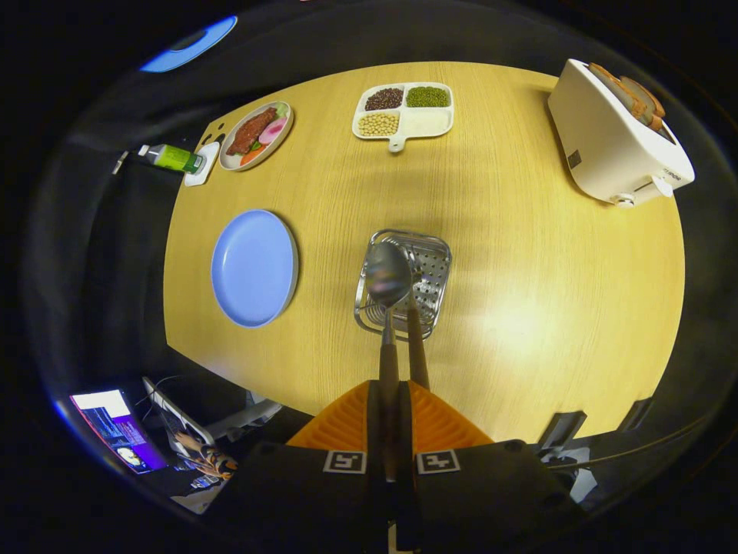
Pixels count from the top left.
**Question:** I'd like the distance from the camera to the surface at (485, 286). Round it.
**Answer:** 27cm.

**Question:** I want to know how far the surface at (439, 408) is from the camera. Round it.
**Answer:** 10cm.

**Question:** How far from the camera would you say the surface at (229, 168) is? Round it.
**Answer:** 44cm.

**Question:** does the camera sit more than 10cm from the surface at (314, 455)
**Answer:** No.

